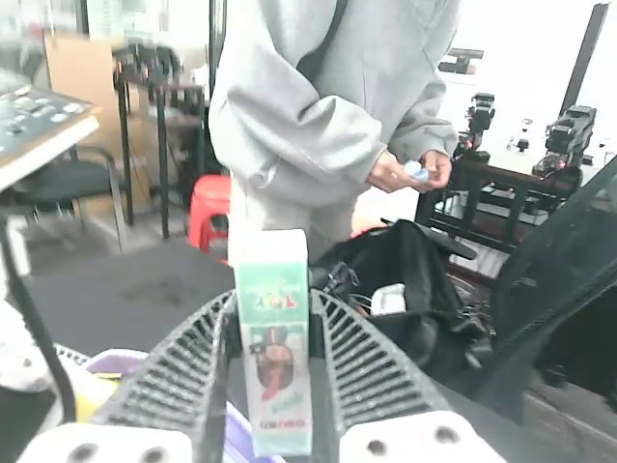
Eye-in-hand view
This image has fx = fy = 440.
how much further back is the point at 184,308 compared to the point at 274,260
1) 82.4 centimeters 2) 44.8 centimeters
2) 44.8 centimeters
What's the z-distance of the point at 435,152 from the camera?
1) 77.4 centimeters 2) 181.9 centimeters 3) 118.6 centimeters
1) 77.4 centimeters
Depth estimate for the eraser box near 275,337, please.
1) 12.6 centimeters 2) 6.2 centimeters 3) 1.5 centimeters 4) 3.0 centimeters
1) 12.6 centimeters
